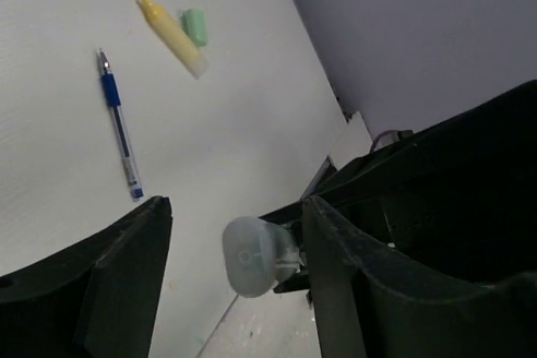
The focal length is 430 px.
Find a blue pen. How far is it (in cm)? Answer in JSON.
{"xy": [106, 71], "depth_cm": 37.9}
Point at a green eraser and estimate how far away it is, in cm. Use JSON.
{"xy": [193, 16], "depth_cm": 48.3}
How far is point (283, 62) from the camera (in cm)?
65.4
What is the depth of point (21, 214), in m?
0.298
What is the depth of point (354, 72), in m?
0.802
